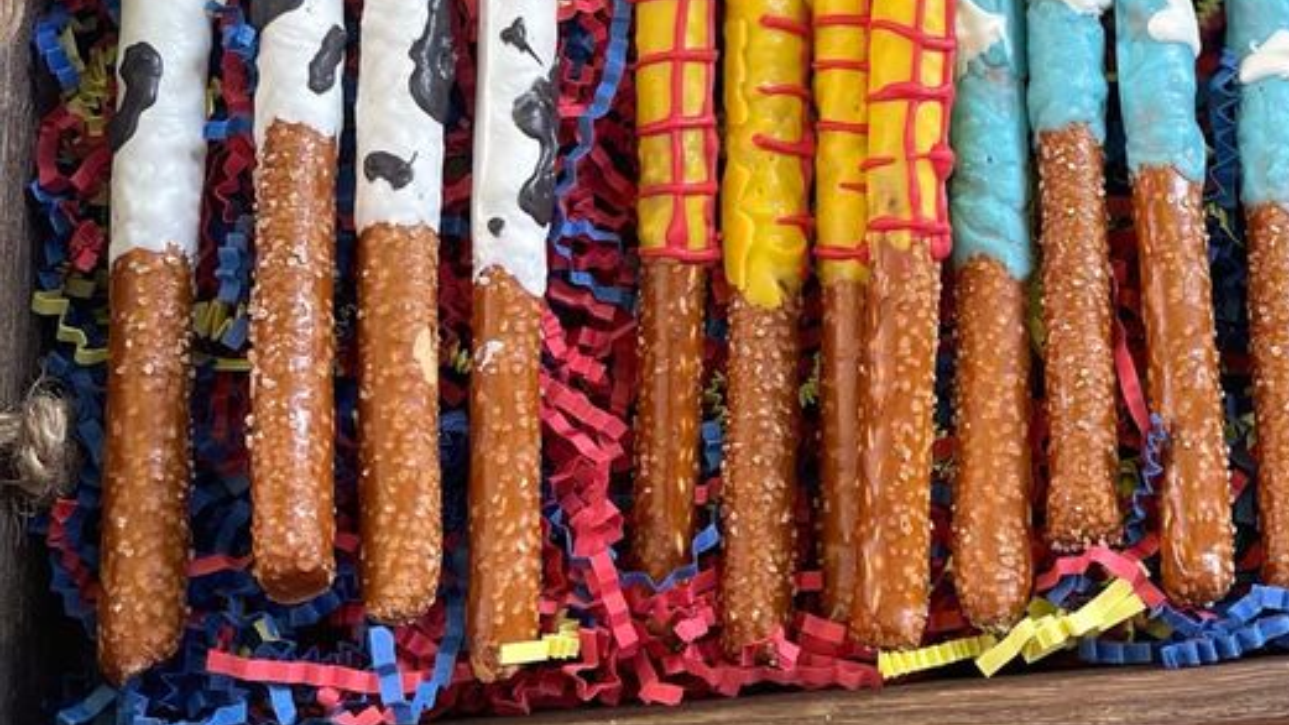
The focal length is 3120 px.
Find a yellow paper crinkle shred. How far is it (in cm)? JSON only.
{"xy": [1023, 634], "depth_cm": 53.1}
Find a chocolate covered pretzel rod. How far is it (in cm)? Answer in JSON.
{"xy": [167, 100], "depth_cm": 54.2}
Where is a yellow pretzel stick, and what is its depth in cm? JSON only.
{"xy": [906, 92], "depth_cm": 54.5}
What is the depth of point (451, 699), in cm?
53.5
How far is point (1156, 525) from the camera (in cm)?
54.3
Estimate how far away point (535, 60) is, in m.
0.55
